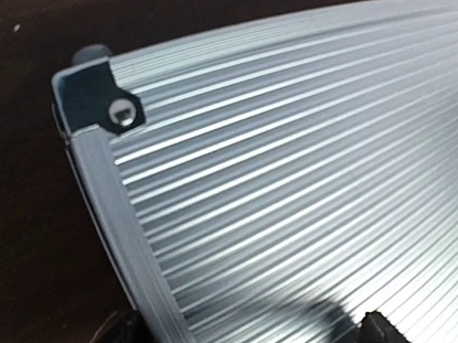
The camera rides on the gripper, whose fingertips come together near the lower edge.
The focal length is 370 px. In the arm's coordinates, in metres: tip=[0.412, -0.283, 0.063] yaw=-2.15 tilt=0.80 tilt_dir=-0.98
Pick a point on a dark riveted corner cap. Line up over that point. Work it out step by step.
Dark riveted corner cap: at (104, 102)
Where the gripper would land: (255, 332)
Offset right in the image ≈ -0.044 m
Offset up in the image ≈ 0.056 m
Image right, in the arm's axes = (cos(yaw), sin(yaw)) = (cos(-2.15), sin(-2.15)) = (-0.547, -0.837)
Image up, in the arm's axes = (-sin(yaw), cos(yaw)) = (0.837, -0.547)
Move = offset right × image right + offset up × image up = -0.044 × (-0.547, -0.837) + 0.056 × (0.837, -0.547) = (0.071, 0.006) m
Target = tip + move = (0.412, -0.283) + (0.071, 0.006) = (0.483, -0.277) m
Length of the move = √(0.071² + 0.006²) = 0.071 m
Already lined up (within 0.02 m)? 0.071 ≥ 0.02, so no
